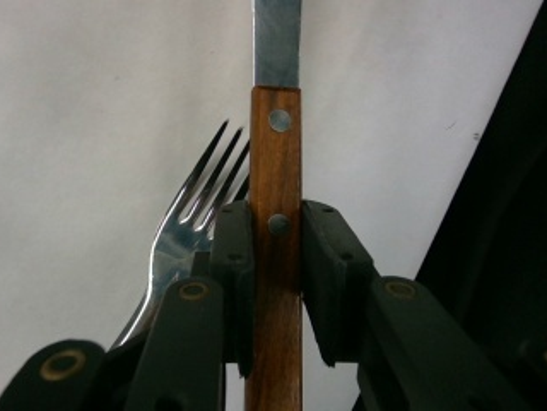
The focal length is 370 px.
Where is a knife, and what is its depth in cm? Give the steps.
Position in the image: (272, 387)
Opposite edges: (250, 205), (299, 205)
Apparent size = 299 - 250 = 49 px
Actual size ≈ 1.2 cm
Distance = focal length * actual size / apparent size = 370 * 1.2 / 49 = 9.1 cm
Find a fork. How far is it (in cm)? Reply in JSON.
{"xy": [182, 238], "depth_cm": 14.1}
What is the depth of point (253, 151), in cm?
8.8
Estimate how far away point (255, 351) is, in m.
0.088
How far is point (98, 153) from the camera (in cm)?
14.2
